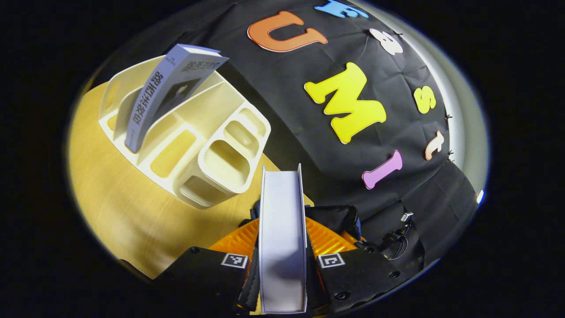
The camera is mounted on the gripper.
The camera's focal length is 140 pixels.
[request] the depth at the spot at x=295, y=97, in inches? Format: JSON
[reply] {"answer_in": 20.6}
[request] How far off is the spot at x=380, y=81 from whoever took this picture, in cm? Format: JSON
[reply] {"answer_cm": 43.2}
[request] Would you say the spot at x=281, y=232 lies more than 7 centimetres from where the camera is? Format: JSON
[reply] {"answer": true}
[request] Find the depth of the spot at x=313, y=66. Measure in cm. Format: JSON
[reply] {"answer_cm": 44.6}
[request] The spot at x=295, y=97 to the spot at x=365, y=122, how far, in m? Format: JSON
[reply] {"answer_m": 0.351}
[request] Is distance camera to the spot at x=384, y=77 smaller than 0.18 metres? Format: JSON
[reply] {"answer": false}
